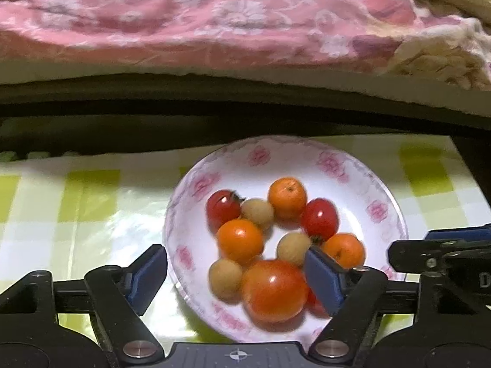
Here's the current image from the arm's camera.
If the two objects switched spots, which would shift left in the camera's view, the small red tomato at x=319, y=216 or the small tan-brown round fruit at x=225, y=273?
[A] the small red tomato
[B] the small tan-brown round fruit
A
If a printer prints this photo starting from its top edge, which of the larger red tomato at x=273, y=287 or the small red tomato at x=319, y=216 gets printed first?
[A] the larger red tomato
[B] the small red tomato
B
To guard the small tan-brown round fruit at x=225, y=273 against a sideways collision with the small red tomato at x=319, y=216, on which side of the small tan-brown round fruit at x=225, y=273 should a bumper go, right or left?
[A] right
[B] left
A
